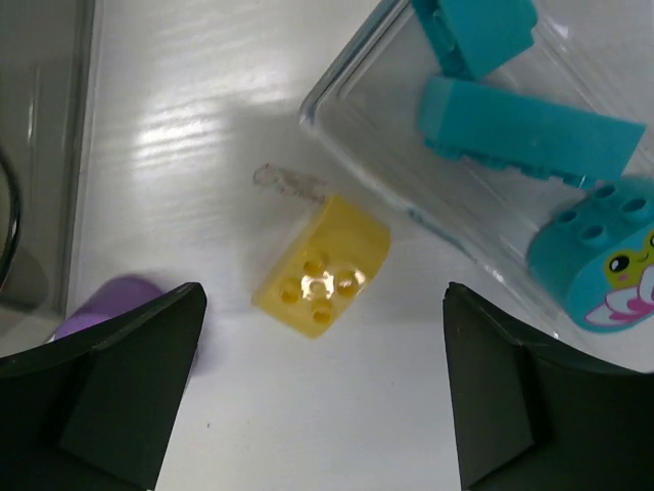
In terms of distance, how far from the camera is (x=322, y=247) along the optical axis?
0.157 meters

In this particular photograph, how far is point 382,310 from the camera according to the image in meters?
0.190

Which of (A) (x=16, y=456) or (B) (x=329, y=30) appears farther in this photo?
(B) (x=329, y=30)

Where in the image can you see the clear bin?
[353,143]

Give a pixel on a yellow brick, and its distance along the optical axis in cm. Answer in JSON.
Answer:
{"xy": [321, 265], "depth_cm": 15.7}

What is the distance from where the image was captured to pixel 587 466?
2.55 inches

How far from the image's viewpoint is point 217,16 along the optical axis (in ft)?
0.461

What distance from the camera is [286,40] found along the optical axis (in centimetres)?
14.4

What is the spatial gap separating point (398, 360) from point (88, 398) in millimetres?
150

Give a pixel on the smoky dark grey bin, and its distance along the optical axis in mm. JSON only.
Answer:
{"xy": [41, 123], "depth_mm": 155}

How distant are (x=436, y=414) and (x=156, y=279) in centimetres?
16.1

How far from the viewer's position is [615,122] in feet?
0.400

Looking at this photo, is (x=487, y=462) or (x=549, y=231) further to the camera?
(x=549, y=231)

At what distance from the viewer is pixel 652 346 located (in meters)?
0.199

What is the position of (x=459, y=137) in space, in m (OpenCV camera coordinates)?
(0.041, -0.035, 0.124)

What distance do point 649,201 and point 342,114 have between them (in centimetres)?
11.4

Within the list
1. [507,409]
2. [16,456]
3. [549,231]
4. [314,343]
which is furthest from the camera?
[314,343]

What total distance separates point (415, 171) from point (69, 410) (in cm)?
13.7

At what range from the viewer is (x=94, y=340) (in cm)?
9.1

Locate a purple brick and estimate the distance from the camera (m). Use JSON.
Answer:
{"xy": [107, 302], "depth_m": 0.164}

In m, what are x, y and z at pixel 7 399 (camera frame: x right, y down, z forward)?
(-0.050, 0.023, 0.062)
